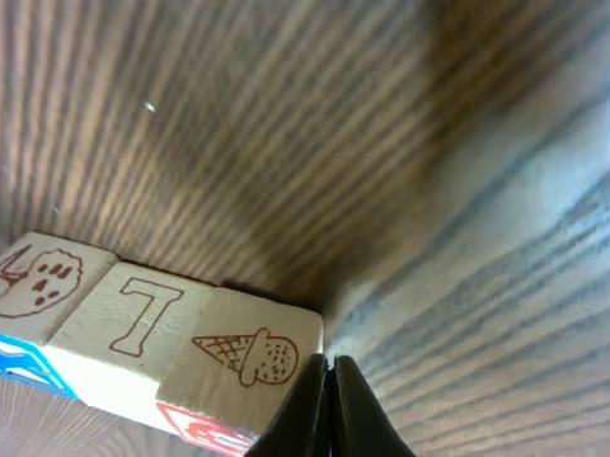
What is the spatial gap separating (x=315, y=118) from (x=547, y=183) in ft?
0.128

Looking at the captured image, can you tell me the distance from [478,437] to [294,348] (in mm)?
70

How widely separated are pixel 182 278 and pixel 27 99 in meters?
0.054

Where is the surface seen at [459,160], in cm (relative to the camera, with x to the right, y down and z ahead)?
(2.5, -1.1, 6.6)

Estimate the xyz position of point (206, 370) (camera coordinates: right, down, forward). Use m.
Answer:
(-0.022, 0.032, 0.095)

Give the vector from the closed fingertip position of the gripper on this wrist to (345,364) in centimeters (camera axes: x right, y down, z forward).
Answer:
(0.3, -0.6, -1.0)

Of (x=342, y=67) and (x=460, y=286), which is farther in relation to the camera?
(x=460, y=286)

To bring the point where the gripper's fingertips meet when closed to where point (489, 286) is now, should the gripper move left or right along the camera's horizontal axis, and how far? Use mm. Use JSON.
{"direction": "right", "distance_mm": 32}

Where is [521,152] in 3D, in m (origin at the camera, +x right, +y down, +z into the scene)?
(0.033, -0.012, 0.061)

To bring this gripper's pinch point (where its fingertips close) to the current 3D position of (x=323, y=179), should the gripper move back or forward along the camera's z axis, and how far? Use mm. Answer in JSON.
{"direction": "back", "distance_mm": 17}

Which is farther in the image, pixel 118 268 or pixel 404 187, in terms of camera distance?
pixel 118 268

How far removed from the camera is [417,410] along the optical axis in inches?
4.86

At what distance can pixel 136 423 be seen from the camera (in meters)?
0.229

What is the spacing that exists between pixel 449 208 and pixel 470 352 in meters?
0.044

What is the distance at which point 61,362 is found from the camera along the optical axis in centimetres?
10.2

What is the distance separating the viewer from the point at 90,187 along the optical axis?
4.03 inches

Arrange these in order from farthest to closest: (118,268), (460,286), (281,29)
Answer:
(118,268)
(460,286)
(281,29)

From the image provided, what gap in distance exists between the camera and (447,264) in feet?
0.266

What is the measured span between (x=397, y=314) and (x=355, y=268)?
0.017m

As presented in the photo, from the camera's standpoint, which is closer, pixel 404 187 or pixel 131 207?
pixel 404 187

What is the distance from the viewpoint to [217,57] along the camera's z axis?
6.8 centimetres

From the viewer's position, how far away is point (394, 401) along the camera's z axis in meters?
0.124

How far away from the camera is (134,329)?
10.2 centimetres

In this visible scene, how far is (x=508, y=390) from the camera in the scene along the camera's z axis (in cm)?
10.2

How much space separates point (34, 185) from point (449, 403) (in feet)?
0.415

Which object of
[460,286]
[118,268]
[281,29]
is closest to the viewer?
[281,29]

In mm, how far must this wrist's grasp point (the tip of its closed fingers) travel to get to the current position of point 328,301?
18
